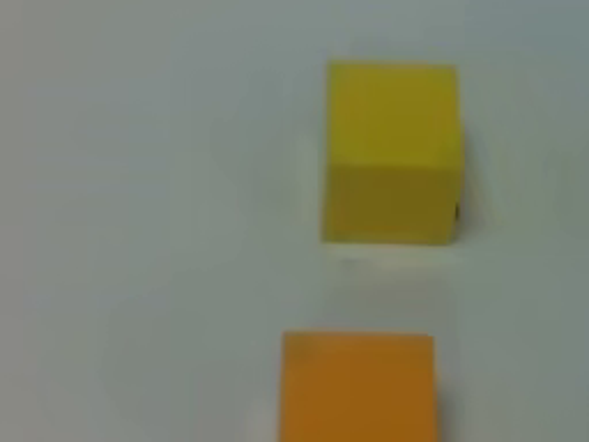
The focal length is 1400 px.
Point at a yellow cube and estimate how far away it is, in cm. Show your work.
Position in the image: (394, 148)
Endpoints: (390, 242), (397, 62)
Apparent size = √((397 - 390)² + (242 - 62)²) = 180 px
Actual size ≈ 5.5 cm
Distance from the camera = focal length · actual size / apparent size = 1400 · 5.5 / 180 = 42.8 cm
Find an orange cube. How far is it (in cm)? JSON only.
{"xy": [355, 413], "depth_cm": 35.5}
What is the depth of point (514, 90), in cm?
48.1
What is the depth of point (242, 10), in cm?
48.3
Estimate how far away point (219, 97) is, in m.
0.458
